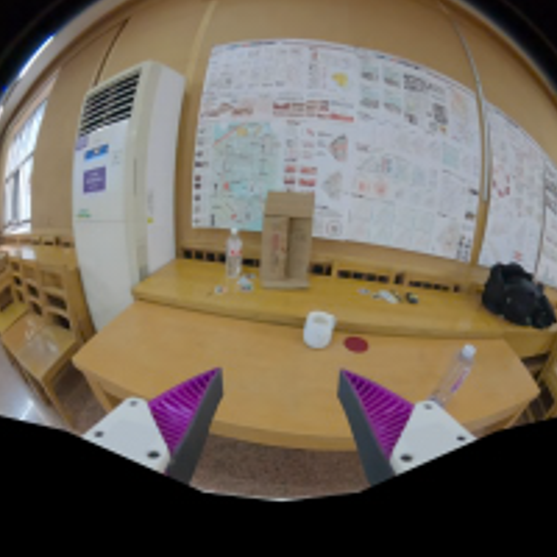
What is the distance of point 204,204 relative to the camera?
125.1 centimetres

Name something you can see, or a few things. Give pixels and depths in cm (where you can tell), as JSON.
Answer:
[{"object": "white air conditioner", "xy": [123, 187], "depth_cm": 82.9}, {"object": "clear plastic bottle", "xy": [460, 377]}, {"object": "white cup", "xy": [318, 330], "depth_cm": 73.6}, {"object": "black bag", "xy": [519, 296]}, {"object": "wooden bench table", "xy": [193, 299], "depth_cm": 90.7}, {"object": "brown box", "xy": [288, 240], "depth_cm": 111.2}]

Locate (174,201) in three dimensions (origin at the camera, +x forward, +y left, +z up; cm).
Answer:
(121.4, 57.7, 42.4)

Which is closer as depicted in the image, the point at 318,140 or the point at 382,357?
the point at 382,357

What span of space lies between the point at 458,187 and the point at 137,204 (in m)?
1.641

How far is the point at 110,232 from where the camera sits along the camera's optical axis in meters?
0.920

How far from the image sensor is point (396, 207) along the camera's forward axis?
44.22 inches

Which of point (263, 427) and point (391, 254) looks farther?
point (391, 254)

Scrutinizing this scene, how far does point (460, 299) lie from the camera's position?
1.109m

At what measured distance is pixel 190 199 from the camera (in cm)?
124.2

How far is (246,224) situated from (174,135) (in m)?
0.641

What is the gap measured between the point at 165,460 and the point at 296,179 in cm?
123.2

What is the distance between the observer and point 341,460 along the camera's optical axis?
3.243 ft

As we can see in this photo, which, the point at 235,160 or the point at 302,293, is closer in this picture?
the point at 302,293

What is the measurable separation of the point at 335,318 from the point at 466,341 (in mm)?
634

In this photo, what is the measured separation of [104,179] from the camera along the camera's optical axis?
2.683ft

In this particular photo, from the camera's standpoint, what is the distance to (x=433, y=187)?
41.34 inches

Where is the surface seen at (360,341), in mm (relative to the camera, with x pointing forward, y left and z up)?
(820, -294, -224)
